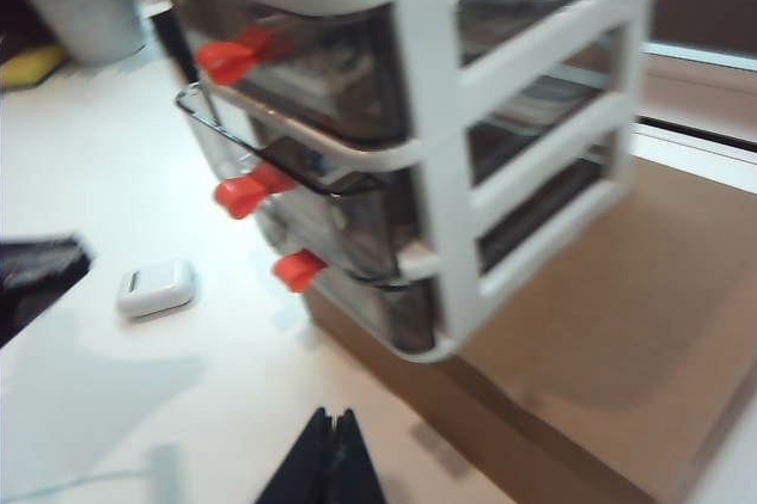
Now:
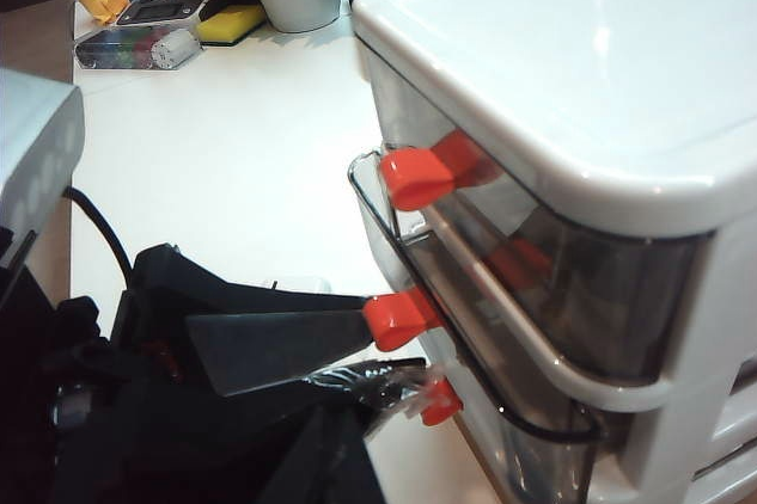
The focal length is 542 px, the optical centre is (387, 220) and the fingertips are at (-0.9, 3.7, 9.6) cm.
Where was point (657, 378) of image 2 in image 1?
[409, 136]
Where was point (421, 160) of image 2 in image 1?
[229, 47]
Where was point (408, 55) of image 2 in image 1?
out of view
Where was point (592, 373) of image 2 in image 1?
[370, 146]
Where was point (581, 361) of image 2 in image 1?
[360, 138]
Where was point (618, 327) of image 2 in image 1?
[370, 93]
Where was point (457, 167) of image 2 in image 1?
[256, 43]
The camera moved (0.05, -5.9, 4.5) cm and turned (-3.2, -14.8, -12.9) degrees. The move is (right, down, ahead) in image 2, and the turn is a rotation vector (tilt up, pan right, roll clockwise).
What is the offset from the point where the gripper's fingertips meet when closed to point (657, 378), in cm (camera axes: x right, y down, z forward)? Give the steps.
Match in image 1: (409, 136)
Lens distortion: small
With the camera's turn undone = (409, 136) rotated by (3.2, 14.8, 12.9) degrees = (577, 124)
Shift in y = 124 - 378 = -254 px
Pixels from centre = 124 - 220 = -96 px
Depth = (focal length · move down - pixels from centre · move ahead) / shift = (542 · (-5.9) - (-96) · 4.5) / (-254) = (-3197.8 - (-432)) / (-254) = -2765.8 / (-254) = 10.9 cm
Right of the camera = (x - centre x) · depth / focal length = (657 - 387) · 10.9 / 542 = 5.4 cm
Down from the camera = (y - centre y) · depth / focal length = (378 - 220) · 10.9 / 542 = 3.2 cm
From the fingertips = (right, down, depth) - fingertips = (5.4, 3.2, 10.9) - (-0.9, 3.7, 9.6) = (6.3, -0.5, 1.3) cm
Would the fingertips close on that exact spot? no
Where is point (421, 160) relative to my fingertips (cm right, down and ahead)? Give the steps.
Match in image 1: (229, 47)
Lens distortion: small
With the camera's turn undone = (229, 47) rotated by (3.2, 14.8, 12.9) degrees = (415, 4)
Shift in y = 4 - 160 = -156 px
Pixels from centre = 4 - 220 = -216 px
Depth = (focal length · move down - pixels from centre · move ahead) / shift = (542 · (-5.9) - (-216) · 4.5) / (-156) = (-3197.8 - (-972)) / (-156) = -2225.8 / (-156) = 14.3 cm
Right of the camera = (x - centre x) · depth / focal length = (421 - 387) · 14.3 / 542 = 0.9 cm
Down from the camera = (y - centre y) · depth / focal length = (160 - 220) · 14.3 / 542 = -1.6 cm
From the fingertips = (right, down, depth) - fingertips = (0.9, -1.6, 14.3) - (-0.9, 3.7, 9.6) = (1.8, -5.3, 4.7) cm
Would the fingertips close on that exact spot? no
